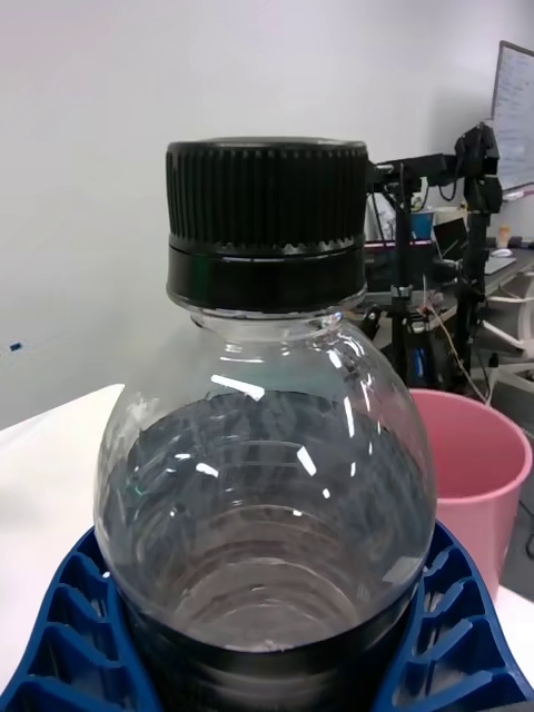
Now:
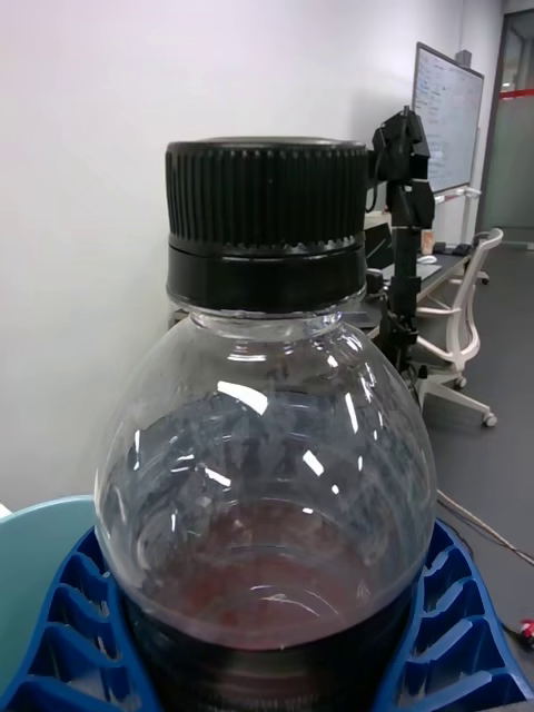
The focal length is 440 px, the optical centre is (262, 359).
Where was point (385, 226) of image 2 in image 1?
[461, 220]
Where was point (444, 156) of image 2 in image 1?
[525, 151]
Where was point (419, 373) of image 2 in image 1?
[490, 362]
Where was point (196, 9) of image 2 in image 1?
[294, 32]
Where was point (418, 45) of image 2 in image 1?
[502, 43]
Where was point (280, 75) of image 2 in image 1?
[365, 82]
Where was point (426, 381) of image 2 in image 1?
[497, 369]
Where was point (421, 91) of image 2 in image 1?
[502, 88]
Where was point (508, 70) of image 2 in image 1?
out of view
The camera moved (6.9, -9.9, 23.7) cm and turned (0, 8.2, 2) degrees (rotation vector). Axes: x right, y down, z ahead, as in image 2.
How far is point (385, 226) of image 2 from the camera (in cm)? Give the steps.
Match in image 1: (461, 220)
Lens distortion: small
With the camera's turn undone = (461, 220) rotated by (0, -8.2, -2) degrees = (385, 222)
Parallax in y = 222 - 226 = -4 px, too small to triangulate
Depth ~ 224.6 cm
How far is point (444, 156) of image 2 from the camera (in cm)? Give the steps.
Match in image 1: (525, 151)
Lens distortion: small
With the camera's turn undone = (525, 151) rotated by (0, -8.2, -2) degrees = (439, 158)
Parallax in x = 439 - 444 = -5 px, too small to triangulate
Depth ~ 339.5 cm
